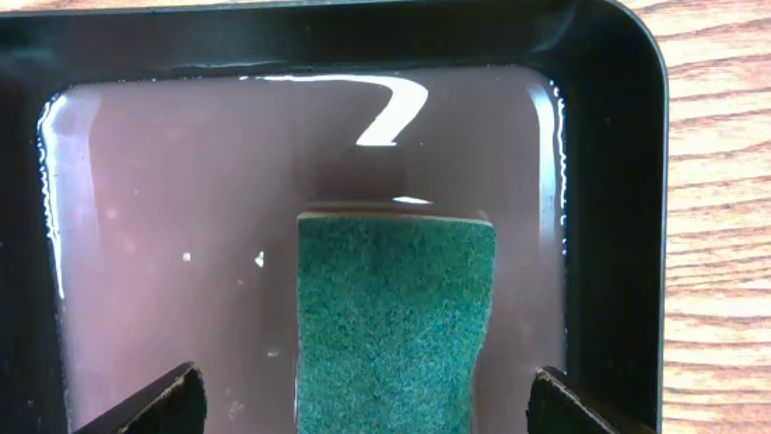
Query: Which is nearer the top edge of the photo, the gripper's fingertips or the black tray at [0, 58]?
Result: the black tray at [0, 58]
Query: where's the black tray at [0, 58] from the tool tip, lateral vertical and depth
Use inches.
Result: 3.8 to the left; 2.4 up; 2.1 forward
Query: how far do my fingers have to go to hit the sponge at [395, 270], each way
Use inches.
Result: 0.3 to the right; 0.3 up; 1.4 forward
